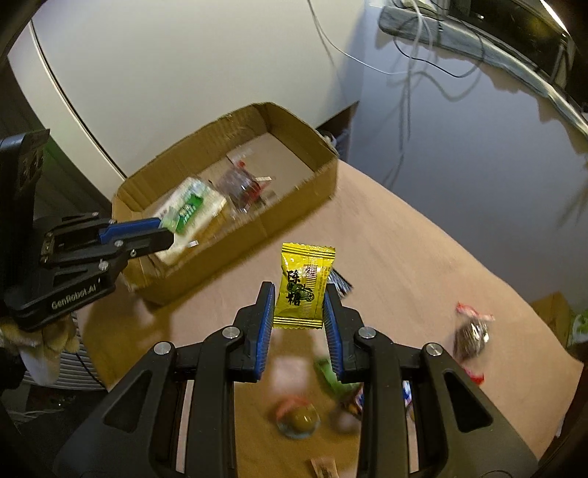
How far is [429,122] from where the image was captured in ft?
1.553

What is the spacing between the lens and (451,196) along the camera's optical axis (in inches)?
22.35

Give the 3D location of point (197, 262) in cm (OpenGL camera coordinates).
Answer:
(-9.0, -2.8, -19.4)

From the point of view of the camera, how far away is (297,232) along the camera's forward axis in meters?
0.252

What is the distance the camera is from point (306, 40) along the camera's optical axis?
1.051ft

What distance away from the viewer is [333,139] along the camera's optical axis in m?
0.666

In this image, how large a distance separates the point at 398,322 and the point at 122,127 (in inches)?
15.59

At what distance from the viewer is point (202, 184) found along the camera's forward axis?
0.823 ft

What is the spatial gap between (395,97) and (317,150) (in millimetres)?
443

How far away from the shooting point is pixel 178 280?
0.196 meters

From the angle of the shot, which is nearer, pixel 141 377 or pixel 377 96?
pixel 141 377

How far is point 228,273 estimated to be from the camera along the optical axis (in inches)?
9.26

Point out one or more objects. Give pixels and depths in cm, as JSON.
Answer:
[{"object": "yellow candy packet", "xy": [303, 284], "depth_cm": 11.2}, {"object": "red-and-dark wrapped sweet", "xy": [472, 332], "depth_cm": 15.6}, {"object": "brown table", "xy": [422, 257], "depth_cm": 22.1}]

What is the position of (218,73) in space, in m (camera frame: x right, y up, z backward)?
(-0.116, 0.237, -0.264)

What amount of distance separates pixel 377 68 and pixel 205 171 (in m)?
0.523

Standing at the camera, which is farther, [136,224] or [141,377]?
[136,224]

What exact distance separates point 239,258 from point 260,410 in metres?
0.163

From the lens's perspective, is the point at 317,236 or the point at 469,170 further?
the point at 469,170
